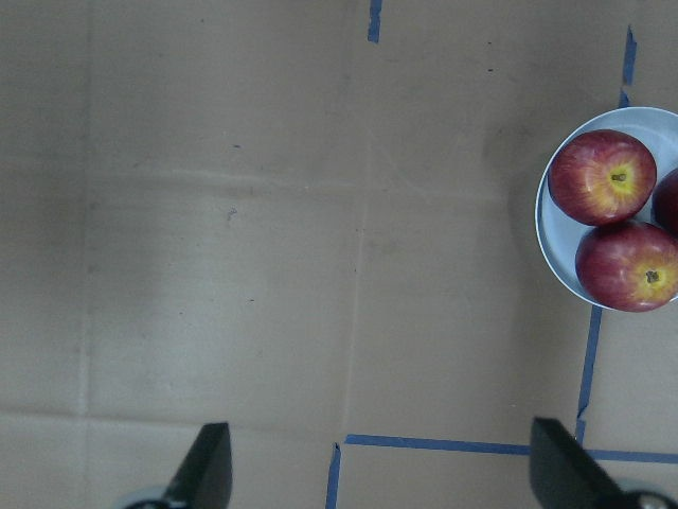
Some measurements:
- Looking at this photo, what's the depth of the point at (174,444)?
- 471 mm
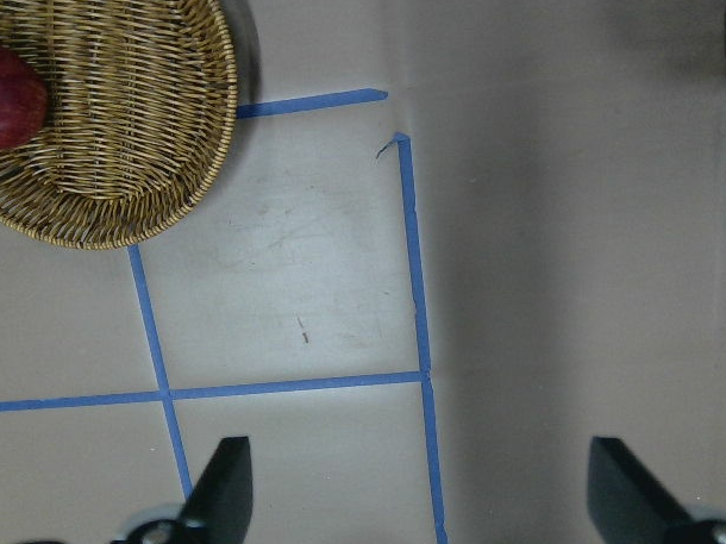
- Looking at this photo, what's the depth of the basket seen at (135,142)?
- 436 mm
